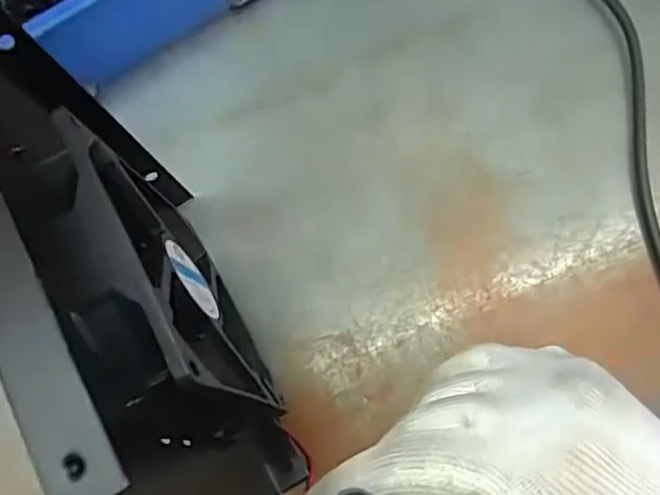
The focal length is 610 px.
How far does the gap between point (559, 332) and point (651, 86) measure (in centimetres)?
13.8

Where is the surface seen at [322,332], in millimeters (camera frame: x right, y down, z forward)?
(-3, 37, 269)

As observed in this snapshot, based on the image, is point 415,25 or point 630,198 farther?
point 415,25

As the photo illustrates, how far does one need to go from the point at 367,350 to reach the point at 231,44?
18.1cm

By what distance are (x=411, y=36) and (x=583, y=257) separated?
0.477 ft

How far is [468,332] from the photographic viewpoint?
264 millimetres

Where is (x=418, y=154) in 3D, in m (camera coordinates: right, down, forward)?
(0.043, -0.045, 0.298)

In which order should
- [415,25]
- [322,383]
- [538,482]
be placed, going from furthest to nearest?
1. [415,25]
2. [322,383]
3. [538,482]

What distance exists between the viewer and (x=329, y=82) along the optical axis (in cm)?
32.5

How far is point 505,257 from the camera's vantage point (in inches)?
10.72

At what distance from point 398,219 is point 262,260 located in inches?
2.57

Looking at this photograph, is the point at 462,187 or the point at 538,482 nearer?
the point at 538,482

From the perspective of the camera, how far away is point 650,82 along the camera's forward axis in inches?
11.51

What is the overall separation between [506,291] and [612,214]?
63 millimetres

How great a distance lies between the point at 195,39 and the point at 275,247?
0.420 ft

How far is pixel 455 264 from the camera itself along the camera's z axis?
0.275 metres

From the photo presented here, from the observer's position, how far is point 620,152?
280mm

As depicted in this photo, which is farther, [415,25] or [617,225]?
[415,25]

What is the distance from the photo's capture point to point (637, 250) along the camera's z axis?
264mm

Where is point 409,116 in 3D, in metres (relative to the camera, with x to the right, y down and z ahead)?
(0.040, -0.065, 0.307)

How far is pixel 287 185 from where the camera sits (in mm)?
307

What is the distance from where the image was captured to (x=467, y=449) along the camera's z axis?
0.148 metres

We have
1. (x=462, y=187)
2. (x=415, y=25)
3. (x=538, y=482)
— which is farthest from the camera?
(x=415, y=25)
